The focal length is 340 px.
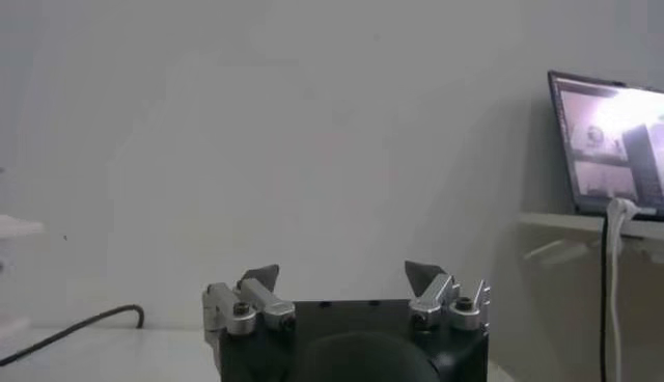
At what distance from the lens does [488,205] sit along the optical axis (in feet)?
2.08

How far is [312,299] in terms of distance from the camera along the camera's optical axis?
0.57 meters

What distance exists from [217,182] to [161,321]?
0.750ft

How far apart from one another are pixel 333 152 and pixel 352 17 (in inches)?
9.15

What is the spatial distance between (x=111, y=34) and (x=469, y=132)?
609 mm

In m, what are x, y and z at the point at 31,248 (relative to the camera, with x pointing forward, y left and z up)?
(0.494, 0.442, -0.075)

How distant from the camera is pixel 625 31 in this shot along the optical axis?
0.69 meters

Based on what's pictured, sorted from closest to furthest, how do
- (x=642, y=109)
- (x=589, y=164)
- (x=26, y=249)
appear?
(x=26, y=249) → (x=589, y=164) → (x=642, y=109)

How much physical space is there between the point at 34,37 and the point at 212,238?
15.22 inches

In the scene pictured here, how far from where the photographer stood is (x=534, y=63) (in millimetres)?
651

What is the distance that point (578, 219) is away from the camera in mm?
467

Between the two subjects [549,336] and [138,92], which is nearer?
[138,92]

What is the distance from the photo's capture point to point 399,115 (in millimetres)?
599

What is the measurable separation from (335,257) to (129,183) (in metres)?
0.34

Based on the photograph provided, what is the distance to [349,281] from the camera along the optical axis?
0.58m

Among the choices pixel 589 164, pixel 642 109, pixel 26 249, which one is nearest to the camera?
pixel 26 249

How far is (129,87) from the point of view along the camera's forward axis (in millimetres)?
517

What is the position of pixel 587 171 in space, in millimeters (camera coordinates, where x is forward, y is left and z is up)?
(550, -411, 41)

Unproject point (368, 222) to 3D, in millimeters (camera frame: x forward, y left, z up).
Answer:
(588, -59, -44)

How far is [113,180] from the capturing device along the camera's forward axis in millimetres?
514

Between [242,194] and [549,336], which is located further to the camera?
[549,336]

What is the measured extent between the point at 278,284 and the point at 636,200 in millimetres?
594

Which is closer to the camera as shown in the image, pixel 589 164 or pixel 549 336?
pixel 589 164
